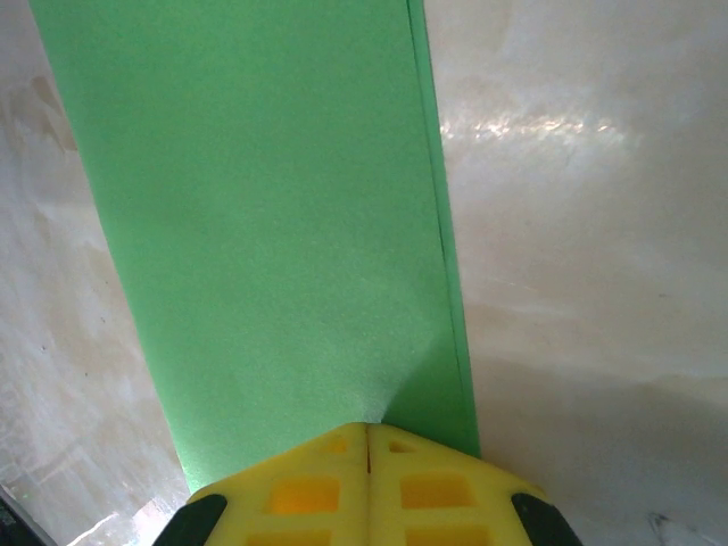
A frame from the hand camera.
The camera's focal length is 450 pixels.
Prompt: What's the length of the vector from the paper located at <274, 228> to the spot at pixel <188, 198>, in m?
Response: 0.027 metres

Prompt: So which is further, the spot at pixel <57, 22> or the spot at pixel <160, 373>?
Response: the spot at pixel <160, 373>

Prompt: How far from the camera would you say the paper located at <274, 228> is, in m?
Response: 0.090 metres

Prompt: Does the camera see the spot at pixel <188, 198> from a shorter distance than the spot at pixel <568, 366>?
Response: no

